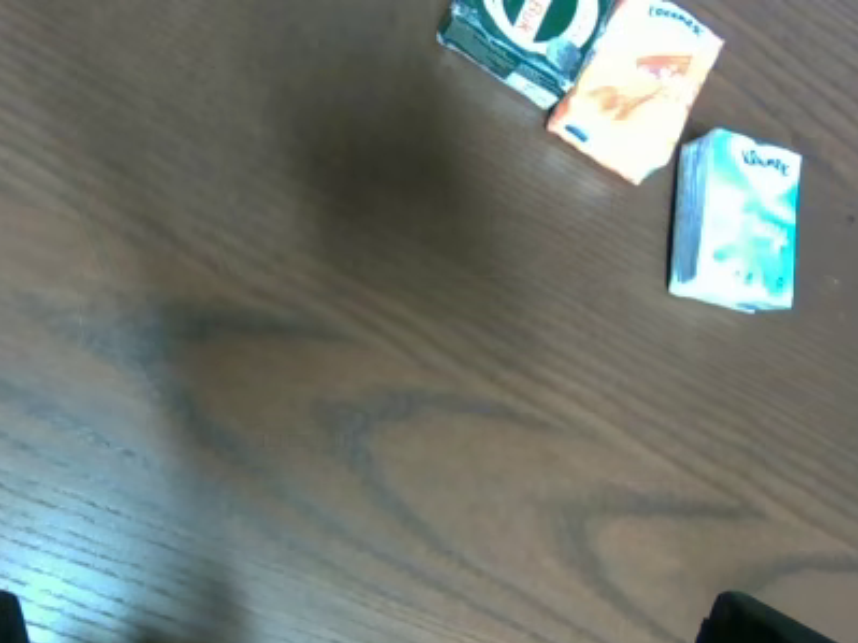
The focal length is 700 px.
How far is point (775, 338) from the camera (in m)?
0.345
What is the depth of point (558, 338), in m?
0.313
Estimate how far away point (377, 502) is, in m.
0.287
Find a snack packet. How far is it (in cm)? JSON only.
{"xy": [622, 110], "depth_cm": 30.0}
